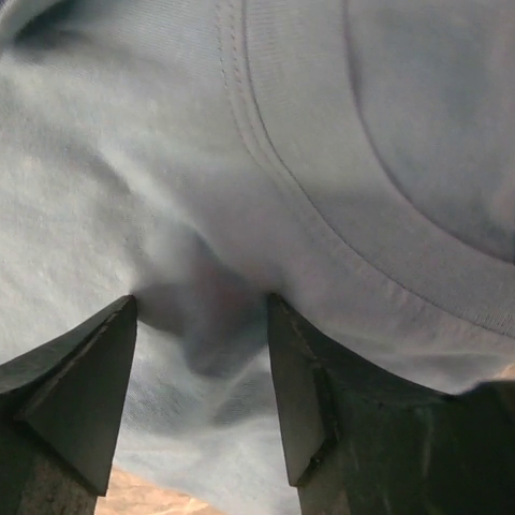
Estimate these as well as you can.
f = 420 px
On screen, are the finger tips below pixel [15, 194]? Yes.
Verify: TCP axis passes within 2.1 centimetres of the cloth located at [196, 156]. No.
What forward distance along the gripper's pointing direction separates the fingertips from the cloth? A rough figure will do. 2 centimetres.
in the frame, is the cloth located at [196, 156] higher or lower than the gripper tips Higher.
